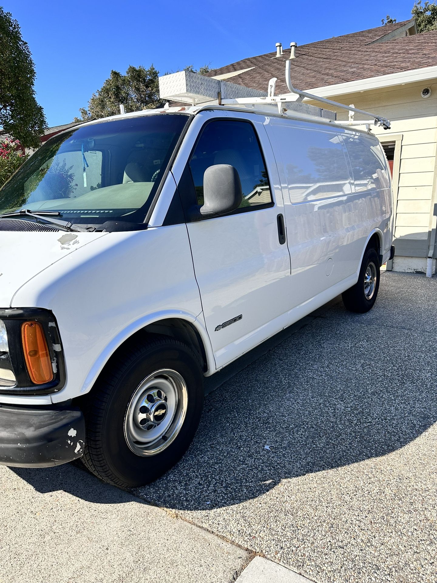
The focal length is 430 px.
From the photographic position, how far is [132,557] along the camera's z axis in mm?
2162

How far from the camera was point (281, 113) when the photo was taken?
12.5ft

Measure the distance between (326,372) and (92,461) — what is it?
245cm

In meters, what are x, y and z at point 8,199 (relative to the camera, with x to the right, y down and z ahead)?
(-1.51, -0.66, 3.12)

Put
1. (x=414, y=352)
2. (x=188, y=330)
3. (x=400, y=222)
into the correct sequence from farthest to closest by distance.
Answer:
(x=400, y=222)
(x=414, y=352)
(x=188, y=330)

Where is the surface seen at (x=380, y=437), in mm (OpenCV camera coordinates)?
(1150, 1036, 3068)

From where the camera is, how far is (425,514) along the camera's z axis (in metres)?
2.37

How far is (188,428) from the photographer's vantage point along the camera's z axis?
9.41 ft

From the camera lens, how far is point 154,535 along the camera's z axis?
7.50 ft

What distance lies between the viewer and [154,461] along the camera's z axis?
2.65m

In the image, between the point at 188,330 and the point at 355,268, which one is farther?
the point at 355,268

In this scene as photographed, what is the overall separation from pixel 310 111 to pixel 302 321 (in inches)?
97.9

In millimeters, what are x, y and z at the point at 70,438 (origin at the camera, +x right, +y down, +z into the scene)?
(-714, 708, 2090)

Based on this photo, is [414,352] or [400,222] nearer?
[414,352]

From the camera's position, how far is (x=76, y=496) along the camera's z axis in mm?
2625

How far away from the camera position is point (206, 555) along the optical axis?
2154 mm

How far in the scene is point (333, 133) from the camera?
474 cm

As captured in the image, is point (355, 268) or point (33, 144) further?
point (33, 144)

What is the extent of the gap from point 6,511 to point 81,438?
0.87m

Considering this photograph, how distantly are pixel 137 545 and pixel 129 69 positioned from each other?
122 ft

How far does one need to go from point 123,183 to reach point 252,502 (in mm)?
2089

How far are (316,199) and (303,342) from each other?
64.3 inches

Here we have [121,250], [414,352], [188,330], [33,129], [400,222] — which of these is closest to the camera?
[121,250]
